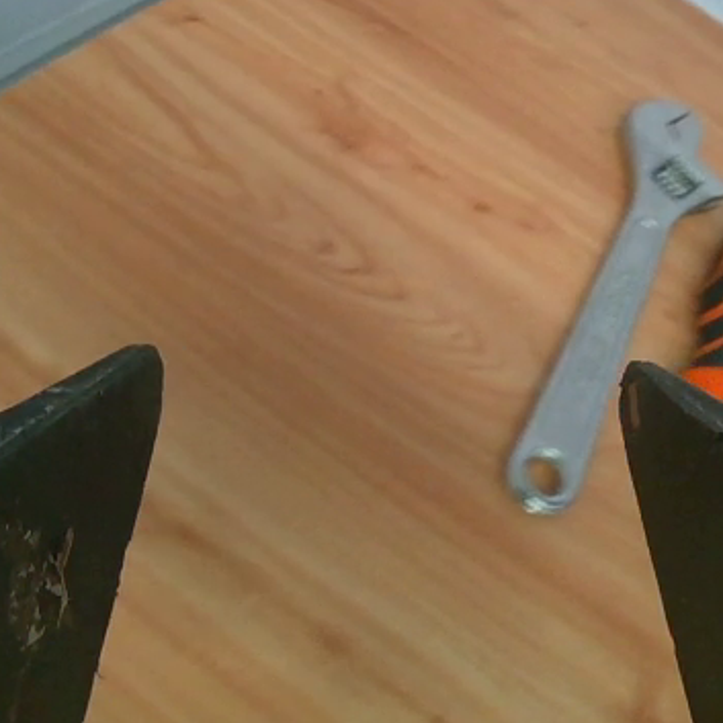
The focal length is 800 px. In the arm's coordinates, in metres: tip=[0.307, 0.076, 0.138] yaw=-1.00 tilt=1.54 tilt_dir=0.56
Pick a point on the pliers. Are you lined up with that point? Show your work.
Pliers: pixel (717, 361)
Spot straight below the gripper: (276, 574)
Offset right in the picture ≈ 0.166 m
Offset up in the picture ≈ 0.098 m
Picture right, in the arm's axes = (cos(yaw), sin(yaw)) = (cos(-1.00), sin(-1.00)) = (0.540, -0.841)
Picture up, in the arm's axes = (-sin(yaw), cos(yaw)) = (0.841, 0.540)
Move = offset right × picture right + offset up × picture up = 0.166 × (0.540, -0.841) + 0.098 × (0.841, 0.540) = (0.172, -0.087) m
Target = tip + move = (0.307, 0.076) + (0.172, -0.087) = (0.479, -0.011) m
Distance to move = √(0.172² + (-0.087)²) = 0.193 m
Lined up (within 0.02 m)? 0.193 ≥ 0.02, so no
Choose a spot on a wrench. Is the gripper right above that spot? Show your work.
Wrench: pixel (662, 134)
Spot straight below the gripper: (276, 574)
Offset right in the picture ≈ 0.167 m
Offset up in the picture ≈ 0.230 m
Picture right, in the arm's axes = (cos(yaw), sin(yaw)) = (cos(-1.00), sin(-1.00)) = (0.540, -0.841)
Picture up, in the arm's axes = (-sin(yaw), cos(yaw)) = (0.841, 0.540)
Move = offset right × picture right + offset up × picture up = 0.167 × (0.540, -0.841) + 0.230 × (0.841, 0.540) = (0.284, -0.016) m
Target = tip + move = (0.307, 0.076) + (0.284, -0.016) = (0.591, 0.060) m
Distance to move = √(0.284² + (-0.016)²) = 0.284 m
Lined up (within 0.02 m)? 0.284 ≥ 0.02, so no
